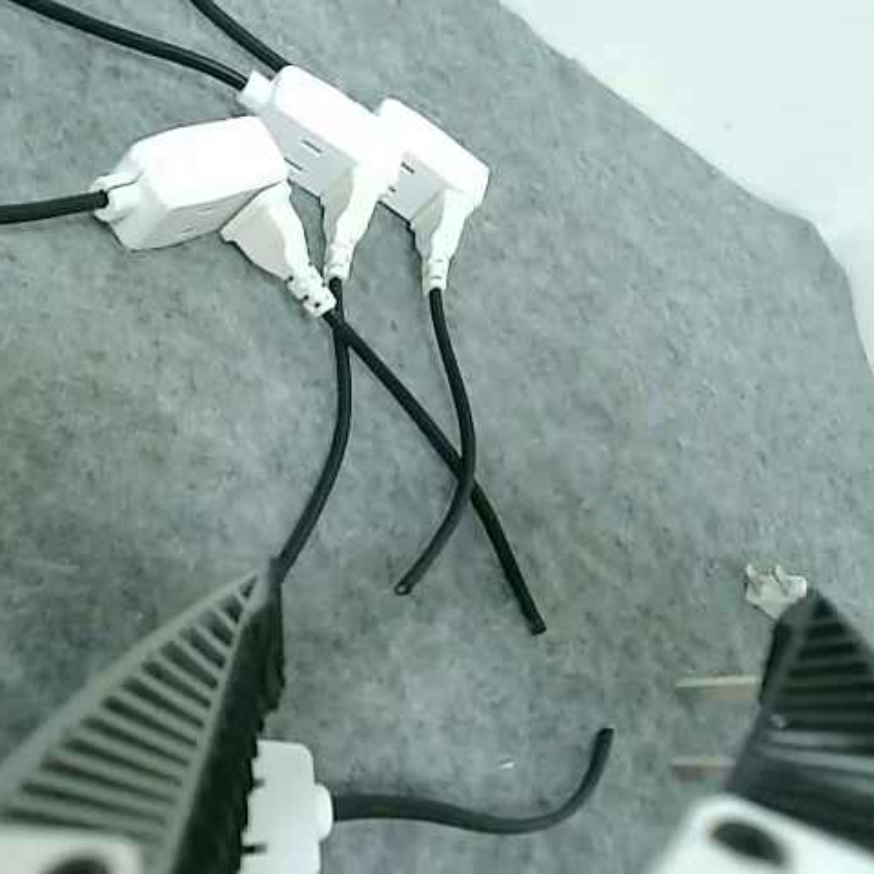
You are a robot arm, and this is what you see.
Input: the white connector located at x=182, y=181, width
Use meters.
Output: I'd say 0.030 m.
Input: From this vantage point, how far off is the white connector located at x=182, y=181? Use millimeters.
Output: Its depth is about 213 mm.
